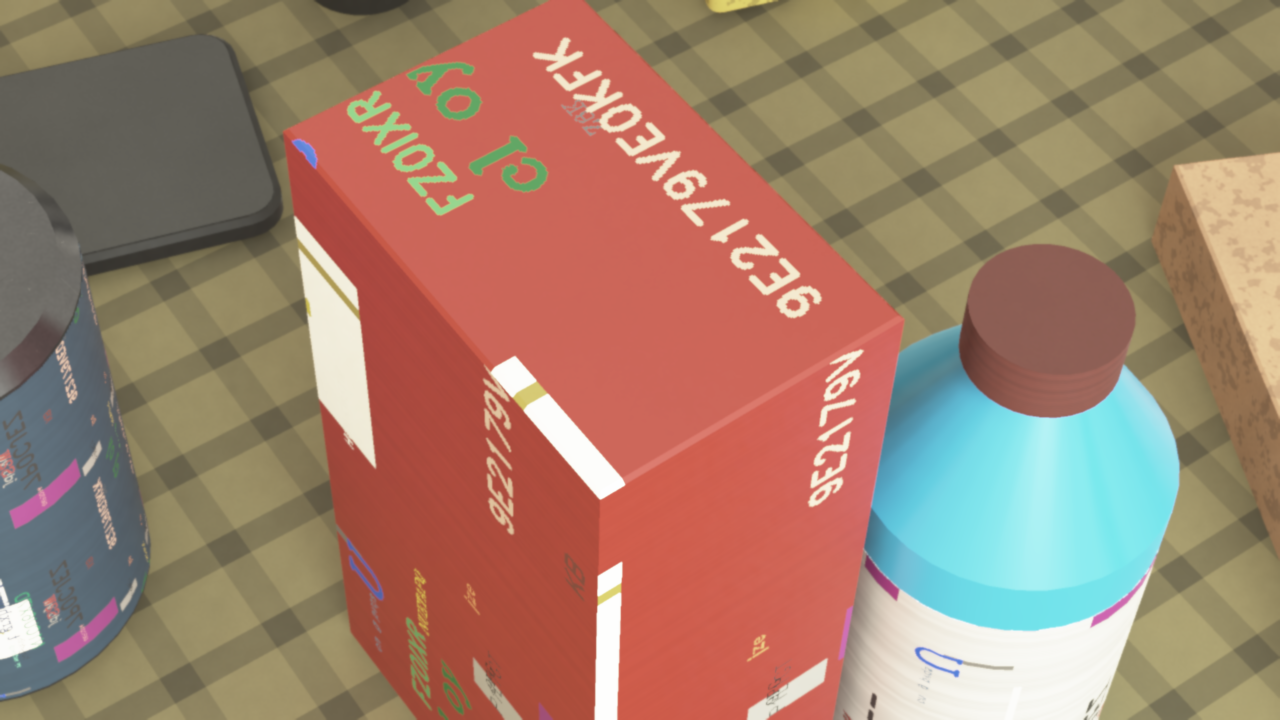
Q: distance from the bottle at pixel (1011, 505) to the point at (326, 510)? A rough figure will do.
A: About 20 centimeters
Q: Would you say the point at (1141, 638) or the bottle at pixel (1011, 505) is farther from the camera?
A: The point at (1141, 638)
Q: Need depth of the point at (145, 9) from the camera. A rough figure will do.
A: About 68 centimeters
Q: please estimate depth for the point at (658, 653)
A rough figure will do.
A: About 43 centimeters
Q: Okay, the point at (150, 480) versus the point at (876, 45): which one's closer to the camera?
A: The point at (150, 480)
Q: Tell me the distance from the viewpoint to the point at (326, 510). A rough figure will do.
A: About 58 centimeters
